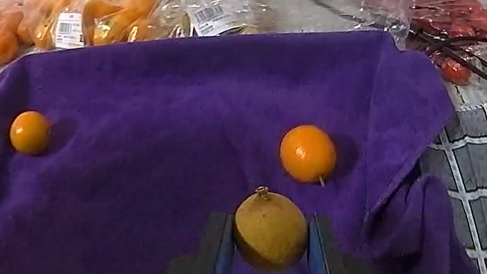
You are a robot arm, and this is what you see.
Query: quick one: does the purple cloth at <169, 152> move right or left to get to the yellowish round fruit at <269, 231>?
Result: Right
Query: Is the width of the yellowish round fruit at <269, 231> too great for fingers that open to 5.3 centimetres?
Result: No
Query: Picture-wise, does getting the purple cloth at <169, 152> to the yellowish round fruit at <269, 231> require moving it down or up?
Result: Down
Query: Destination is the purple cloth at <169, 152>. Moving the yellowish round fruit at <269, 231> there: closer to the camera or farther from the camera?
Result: Farther
